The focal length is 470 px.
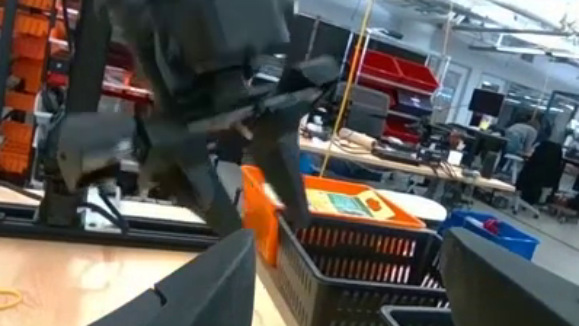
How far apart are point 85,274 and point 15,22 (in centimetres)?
264.0

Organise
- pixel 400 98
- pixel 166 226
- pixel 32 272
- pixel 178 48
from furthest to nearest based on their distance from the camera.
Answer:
pixel 400 98 > pixel 166 226 > pixel 32 272 > pixel 178 48

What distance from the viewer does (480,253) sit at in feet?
0.289

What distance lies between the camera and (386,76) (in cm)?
404.0

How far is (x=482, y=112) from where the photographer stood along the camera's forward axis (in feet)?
14.944

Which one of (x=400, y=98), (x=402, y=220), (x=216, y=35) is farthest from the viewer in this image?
(x=400, y=98)

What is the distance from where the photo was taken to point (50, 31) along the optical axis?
2.678 meters

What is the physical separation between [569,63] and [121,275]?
5260mm

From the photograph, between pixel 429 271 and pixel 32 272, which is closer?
pixel 429 271

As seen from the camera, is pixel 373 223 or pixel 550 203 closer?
pixel 373 223

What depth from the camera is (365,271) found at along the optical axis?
1.335ft

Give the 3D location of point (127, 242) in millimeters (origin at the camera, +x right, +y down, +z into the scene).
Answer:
(-235, 115, 691)

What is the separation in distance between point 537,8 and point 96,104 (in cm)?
497.4

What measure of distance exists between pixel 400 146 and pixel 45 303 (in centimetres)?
297.6

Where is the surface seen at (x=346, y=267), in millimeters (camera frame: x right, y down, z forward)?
(49, 88, 401)

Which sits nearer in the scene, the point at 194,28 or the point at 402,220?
the point at 194,28

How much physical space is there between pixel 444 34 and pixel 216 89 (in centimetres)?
514.1

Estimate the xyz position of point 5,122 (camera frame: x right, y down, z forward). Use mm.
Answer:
(-1603, -225, 2706)

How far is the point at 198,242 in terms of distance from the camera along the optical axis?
732 millimetres

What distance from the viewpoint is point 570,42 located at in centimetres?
465.7

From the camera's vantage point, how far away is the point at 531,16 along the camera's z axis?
182.76 inches

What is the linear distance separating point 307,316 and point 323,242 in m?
0.103

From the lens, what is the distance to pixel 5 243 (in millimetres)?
613
